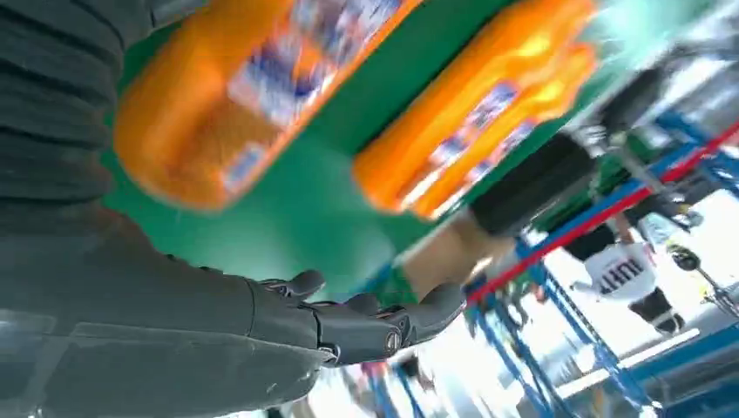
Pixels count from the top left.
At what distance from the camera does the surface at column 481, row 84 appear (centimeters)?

34.0cm

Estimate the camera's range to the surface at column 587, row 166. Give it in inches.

28.2in

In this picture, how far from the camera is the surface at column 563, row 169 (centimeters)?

71.9cm

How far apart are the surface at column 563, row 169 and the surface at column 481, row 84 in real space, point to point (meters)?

0.467m

